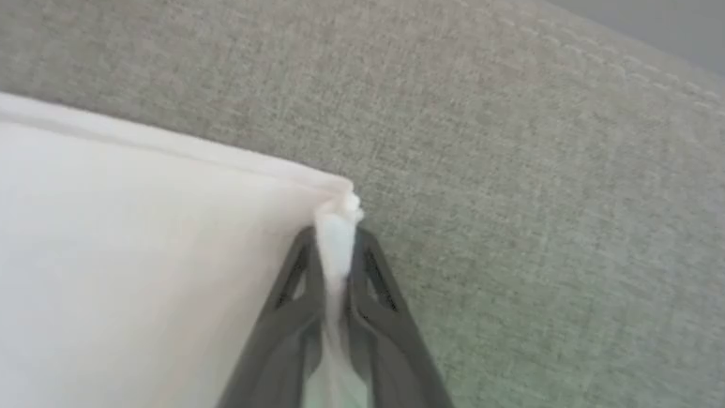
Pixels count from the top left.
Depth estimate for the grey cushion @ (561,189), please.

10.4 cm

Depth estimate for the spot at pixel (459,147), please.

10.3 cm

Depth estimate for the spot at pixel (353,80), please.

10.3 cm

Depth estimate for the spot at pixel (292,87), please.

10.1 cm

